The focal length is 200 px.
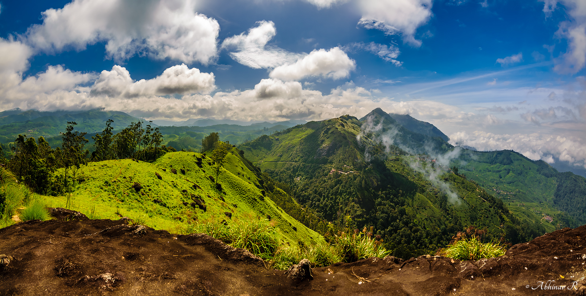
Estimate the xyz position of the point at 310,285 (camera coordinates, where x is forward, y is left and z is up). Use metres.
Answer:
(6.13, -0.52, -4.15)

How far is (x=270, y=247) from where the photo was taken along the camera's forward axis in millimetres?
9031

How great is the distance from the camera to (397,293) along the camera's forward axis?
5.56 metres

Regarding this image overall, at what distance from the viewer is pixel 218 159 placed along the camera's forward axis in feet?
238

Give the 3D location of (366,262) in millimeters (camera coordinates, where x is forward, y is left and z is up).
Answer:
(7480, -2684, -4204)

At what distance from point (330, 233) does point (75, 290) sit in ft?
31.3

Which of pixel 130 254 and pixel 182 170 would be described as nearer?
pixel 130 254

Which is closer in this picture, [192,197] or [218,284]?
[218,284]

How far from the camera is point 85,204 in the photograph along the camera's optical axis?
2097 centimetres

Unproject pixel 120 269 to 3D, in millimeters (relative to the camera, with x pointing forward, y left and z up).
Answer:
(5629, 4773, -3366)

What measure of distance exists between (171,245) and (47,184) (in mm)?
29502

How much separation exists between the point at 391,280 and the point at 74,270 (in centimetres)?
871

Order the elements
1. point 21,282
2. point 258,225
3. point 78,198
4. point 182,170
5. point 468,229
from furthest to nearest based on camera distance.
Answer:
1. point 182,170
2. point 78,198
3. point 468,229
4. point 258,225
5. point 21,282

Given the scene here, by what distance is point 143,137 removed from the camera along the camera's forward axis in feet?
244

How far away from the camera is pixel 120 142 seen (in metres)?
70.8

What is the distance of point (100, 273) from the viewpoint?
5.30 m

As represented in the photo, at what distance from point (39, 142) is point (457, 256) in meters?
63.1

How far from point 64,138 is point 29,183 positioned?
4478 cm

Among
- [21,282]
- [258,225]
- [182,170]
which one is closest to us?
[21,282]

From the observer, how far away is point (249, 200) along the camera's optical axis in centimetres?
7494

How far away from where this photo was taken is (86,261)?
571 centimetres

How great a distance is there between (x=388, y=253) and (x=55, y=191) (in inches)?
1435

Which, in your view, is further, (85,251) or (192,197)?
(192,197)
